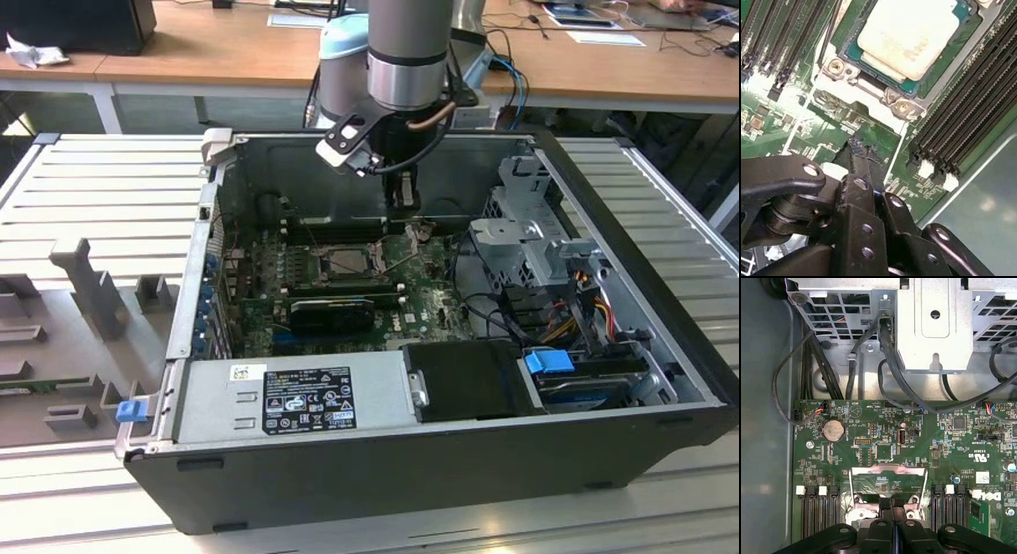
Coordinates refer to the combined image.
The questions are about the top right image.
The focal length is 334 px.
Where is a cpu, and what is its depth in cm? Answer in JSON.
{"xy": [911, 33], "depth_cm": 17.4}
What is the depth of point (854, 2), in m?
0.172
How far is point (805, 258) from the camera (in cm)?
7.9
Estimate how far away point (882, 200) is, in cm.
13.1
